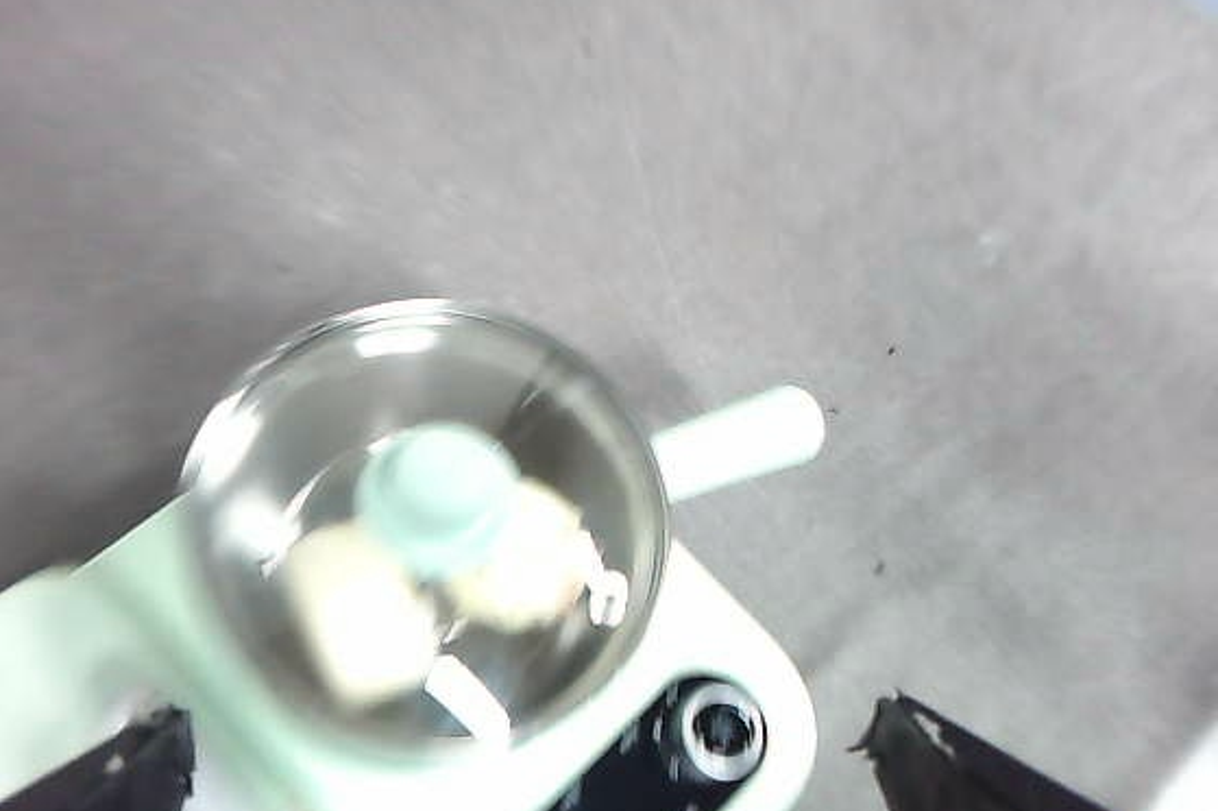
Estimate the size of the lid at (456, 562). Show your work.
Real size ≈ 14.9 cm
Opposite edges: (305, 334), (556, 712)
Size in the image = √((556 - 305)² + (712 - 334)²) = 454 px
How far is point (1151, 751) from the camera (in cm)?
49.4
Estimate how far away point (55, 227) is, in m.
0.493
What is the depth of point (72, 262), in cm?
48.9
